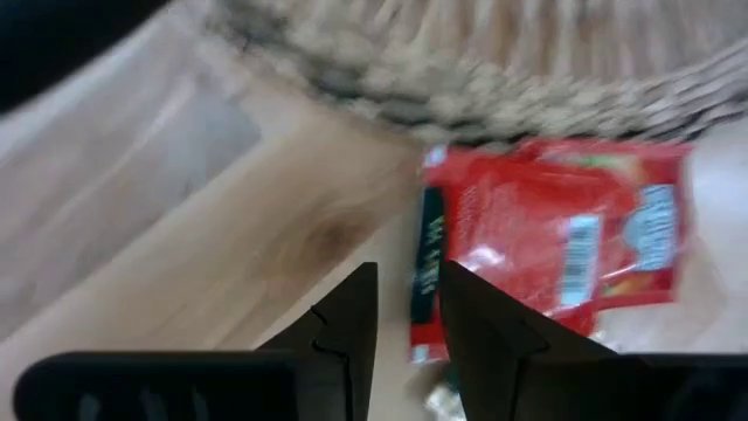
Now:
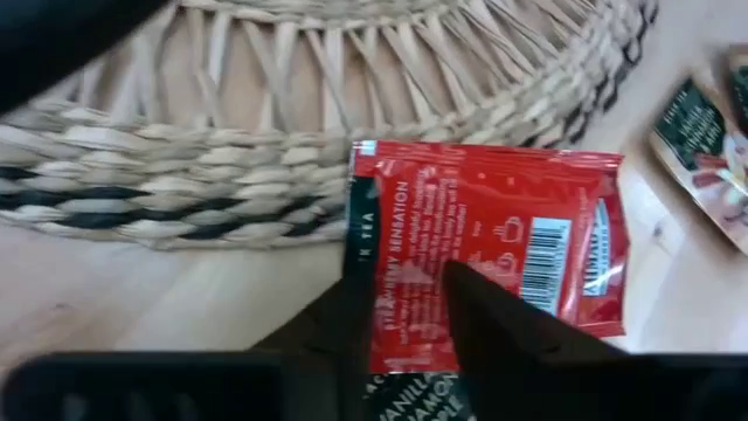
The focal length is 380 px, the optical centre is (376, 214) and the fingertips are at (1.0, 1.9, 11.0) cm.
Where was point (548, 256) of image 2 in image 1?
[584, 246]
